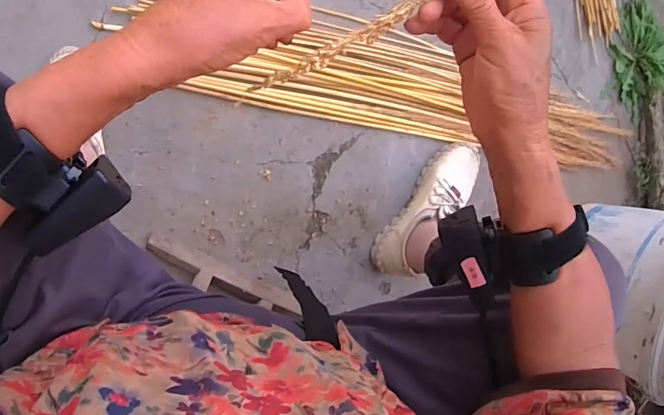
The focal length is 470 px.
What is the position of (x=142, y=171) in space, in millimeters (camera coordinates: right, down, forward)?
(-279, -50, 650)

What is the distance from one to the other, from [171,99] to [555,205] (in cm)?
55.2

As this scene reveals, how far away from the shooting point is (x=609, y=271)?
13.88 inches

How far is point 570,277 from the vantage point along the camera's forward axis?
278 millimetres

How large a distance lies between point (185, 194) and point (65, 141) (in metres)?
0.469

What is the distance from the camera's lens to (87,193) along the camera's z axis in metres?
0.237

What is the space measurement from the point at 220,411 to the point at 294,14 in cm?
21.7

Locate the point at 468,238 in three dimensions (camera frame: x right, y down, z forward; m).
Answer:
(0.094, 0.023, 0.313)

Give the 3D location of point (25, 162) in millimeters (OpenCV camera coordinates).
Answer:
(-150, -17, 194)

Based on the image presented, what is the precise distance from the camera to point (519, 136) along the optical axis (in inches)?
10.05

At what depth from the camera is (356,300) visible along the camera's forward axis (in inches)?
30.23

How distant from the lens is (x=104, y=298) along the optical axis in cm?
34.5

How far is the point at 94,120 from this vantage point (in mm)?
210

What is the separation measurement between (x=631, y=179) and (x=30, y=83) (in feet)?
3.647

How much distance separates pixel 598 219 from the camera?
0.776m

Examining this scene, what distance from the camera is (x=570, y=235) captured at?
0.903 ft

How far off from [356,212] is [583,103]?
1.769 ft

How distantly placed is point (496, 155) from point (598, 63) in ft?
2.526
